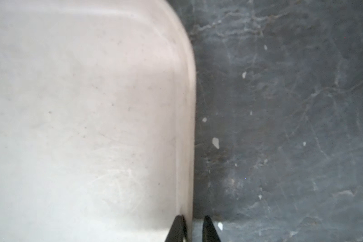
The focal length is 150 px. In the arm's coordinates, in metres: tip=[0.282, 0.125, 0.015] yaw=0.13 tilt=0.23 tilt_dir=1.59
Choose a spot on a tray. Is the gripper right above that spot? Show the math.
Tray: pixel (80, 117)
Spot straight below the gripper: (195, 214)
Gap right in the image ≈ -0.061 m
Gap up in the image ≈ 0.061 m
Image right, in the arm's axes = (cos(yaw), sin(yaw)) = (cos(0.13), sin(0.13)) = (0.992, 0.130)
Image up, in the arm's axes = (-sin(yaw), cos(yaw)) = (-0.130, 0.992)
Move = gap right × image right + gap up × image up = -0.061 × (0.992, 0.130) + 0.061 × (-0.130, 0.992) = (-0.068, 0.053) m
New position = tip + move = (0.282, 0.125) + (-0.068, 0.053) = (0.214, 0.178) m
Distance to move = √((-0.068)² + 0.053²) = 0.086 m
Lined up (within 0.02 m)? 0.086 ≥ 0.02, so no
